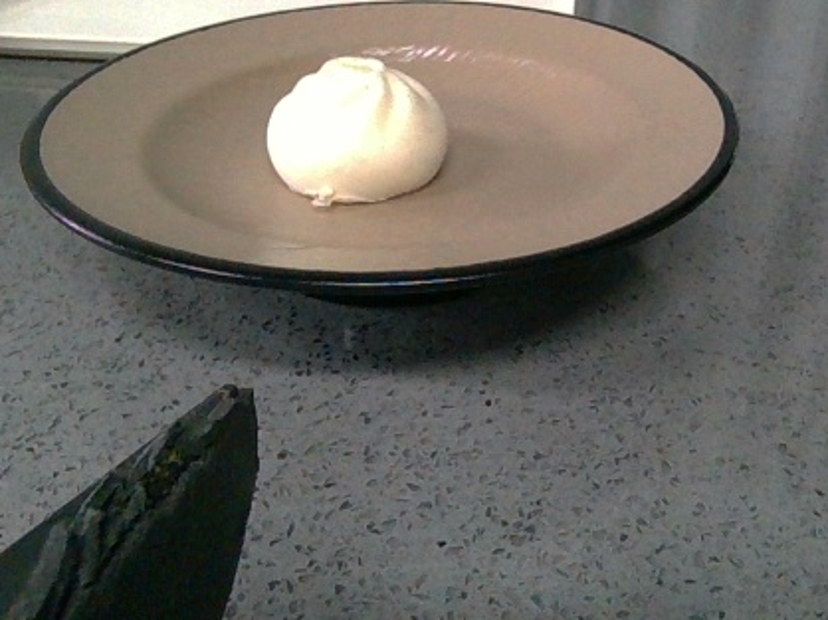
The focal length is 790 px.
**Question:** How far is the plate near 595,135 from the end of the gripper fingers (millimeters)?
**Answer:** 190 millimeters

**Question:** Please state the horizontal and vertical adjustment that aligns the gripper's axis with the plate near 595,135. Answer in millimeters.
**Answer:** right 26 millimeters and down 40 millimeters

